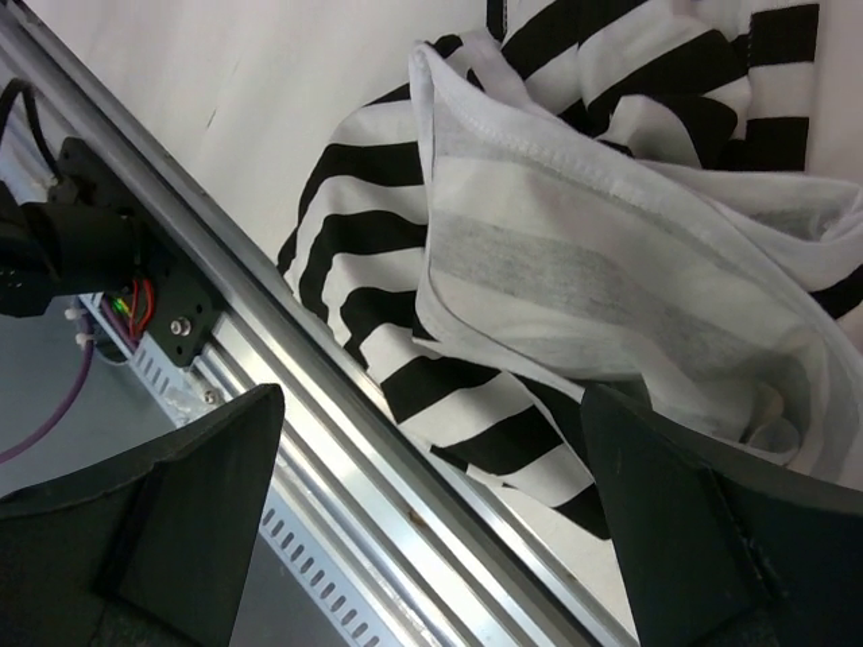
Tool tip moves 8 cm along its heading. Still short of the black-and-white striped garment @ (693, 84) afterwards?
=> Yes
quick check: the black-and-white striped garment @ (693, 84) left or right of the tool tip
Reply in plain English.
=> Pretty sure it's right.
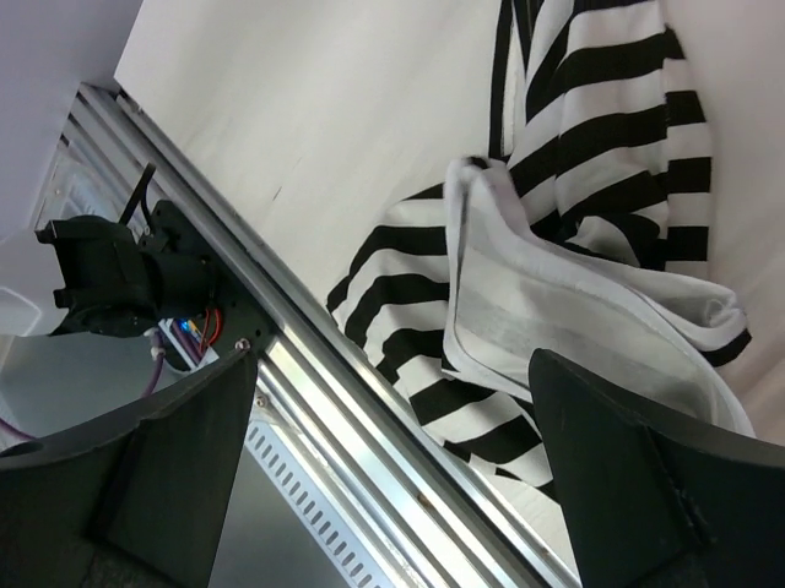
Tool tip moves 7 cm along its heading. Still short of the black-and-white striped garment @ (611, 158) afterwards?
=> Yes
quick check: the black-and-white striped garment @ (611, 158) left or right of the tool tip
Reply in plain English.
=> Pretty sure it's right.
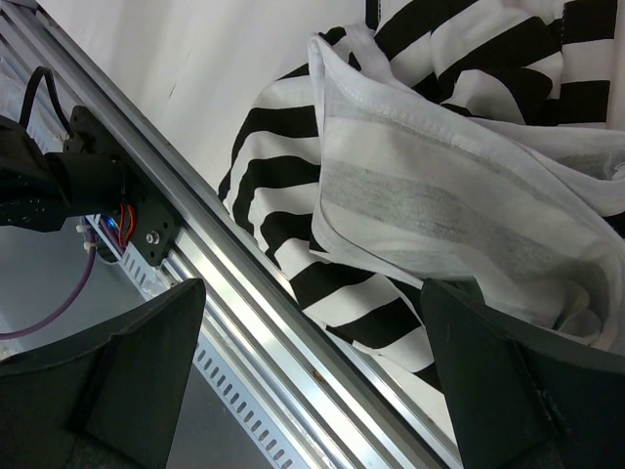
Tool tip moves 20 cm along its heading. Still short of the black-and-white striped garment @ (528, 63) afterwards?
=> No
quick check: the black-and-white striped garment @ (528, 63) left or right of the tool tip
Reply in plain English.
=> Pretty sure it's right.
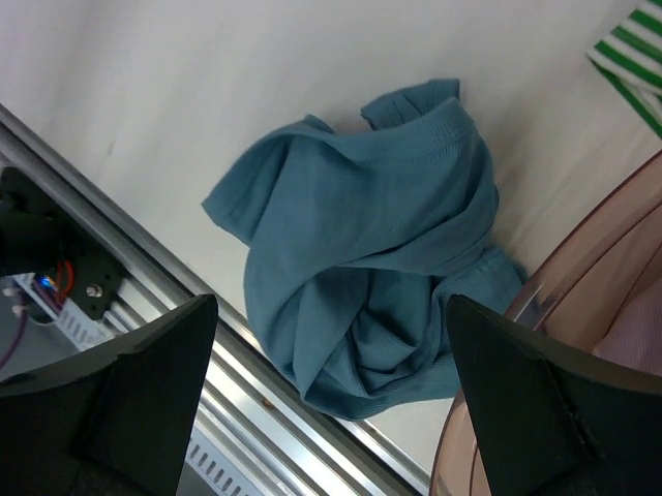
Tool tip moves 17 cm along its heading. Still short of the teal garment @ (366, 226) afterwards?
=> No
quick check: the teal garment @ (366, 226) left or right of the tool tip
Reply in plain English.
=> Pretty sure it's right.
